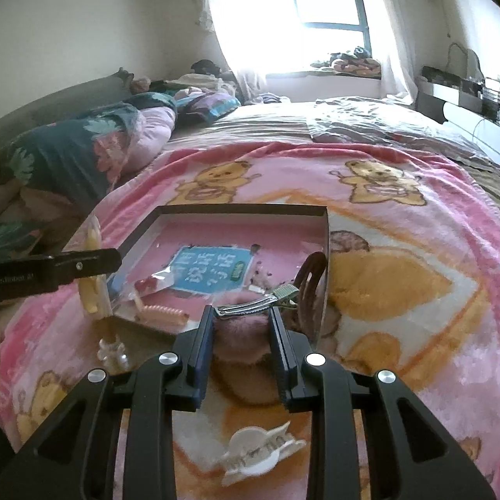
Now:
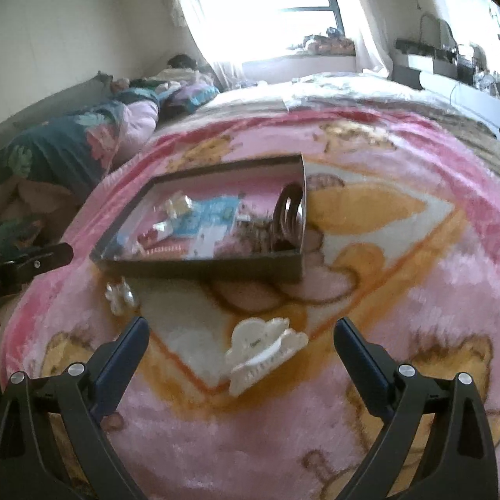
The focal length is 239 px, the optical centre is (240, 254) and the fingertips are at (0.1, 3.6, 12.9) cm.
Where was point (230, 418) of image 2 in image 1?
out of view
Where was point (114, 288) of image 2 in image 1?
[107, 346]
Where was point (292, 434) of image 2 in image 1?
out of view
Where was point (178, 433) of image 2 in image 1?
out of view
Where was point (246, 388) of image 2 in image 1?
[239, 481]
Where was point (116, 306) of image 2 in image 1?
[109, 368]
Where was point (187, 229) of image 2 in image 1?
[191, 283]
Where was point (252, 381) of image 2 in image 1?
[245, 476]
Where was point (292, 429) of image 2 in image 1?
out of view
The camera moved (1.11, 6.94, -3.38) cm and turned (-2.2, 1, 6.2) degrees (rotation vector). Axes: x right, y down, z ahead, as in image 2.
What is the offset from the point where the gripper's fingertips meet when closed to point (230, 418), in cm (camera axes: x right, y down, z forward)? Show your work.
Match in image 1: out of view, so can't triangulate
Depth by eye ~ 15.2 cm
Right of the camera ~ -0.8 cm
Down from the camera ~ 12.6 cm
Offset = (right, down, depth) - fingertips = (-0.8, 12.6, 15.2) - (0.1, 3.6, 12.9) = (-0.9, 9.0, 2.3) cm
If I closed now, would that point be between the fingertips? no
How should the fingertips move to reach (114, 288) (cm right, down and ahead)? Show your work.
Match in image 1: (107, 346)
Lens distortion: too large to triangulate
Depth by eye ~ 25.9 cm
Right of the camera ~ -15.4 cm
Down from the camera ~ 4.1 cm
Offset = (right, down, depth) - fingertips = (-15.4, 4.1, 25.9) - (0.1, 3.6, 12.9) = (-15.5, 0.5, 13.0) cm
If I closed now, would that point be between the fingertips? no
